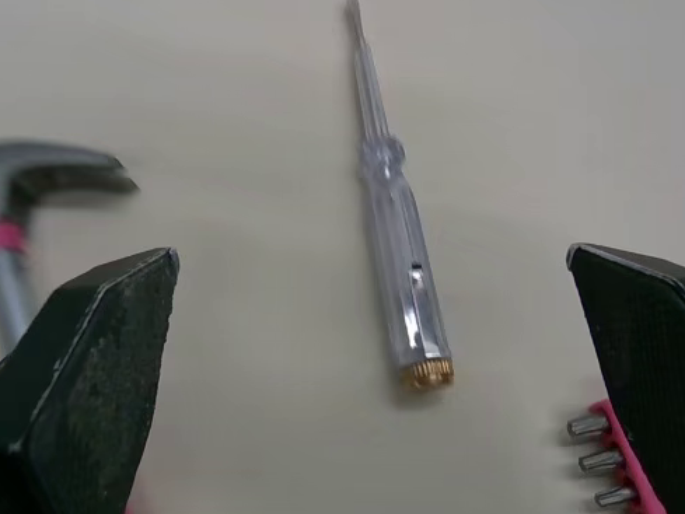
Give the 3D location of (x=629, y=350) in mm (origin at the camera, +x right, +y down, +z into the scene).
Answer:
(43, 14, 80)

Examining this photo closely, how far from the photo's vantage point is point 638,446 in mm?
78

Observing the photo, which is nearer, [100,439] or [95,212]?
[100,439]

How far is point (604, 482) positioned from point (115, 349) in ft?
0.363

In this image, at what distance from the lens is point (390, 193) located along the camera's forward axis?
15.7 cm

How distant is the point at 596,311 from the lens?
0.091 meters

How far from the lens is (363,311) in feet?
0.473

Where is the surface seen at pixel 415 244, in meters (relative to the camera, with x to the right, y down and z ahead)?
(0.020, -0.004, 0.150)

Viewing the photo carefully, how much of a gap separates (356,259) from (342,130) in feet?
0.145

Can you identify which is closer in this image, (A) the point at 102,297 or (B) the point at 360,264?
(A) the point at 102,297

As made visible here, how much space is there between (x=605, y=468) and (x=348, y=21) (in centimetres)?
15.7

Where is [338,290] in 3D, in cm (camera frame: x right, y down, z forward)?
(-0.1, 0.9, 14.7)

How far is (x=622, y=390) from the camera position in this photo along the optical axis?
3.23 inches

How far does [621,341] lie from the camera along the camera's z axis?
0.271ft

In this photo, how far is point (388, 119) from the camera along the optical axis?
169 millimetres

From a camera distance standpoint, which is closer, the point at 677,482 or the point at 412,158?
the point at 677,482

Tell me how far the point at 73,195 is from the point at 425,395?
11.4 centimetres

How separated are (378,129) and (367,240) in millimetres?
38

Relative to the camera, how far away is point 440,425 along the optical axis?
131 mm

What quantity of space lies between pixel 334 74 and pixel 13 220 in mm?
106

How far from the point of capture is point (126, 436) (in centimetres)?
7.6
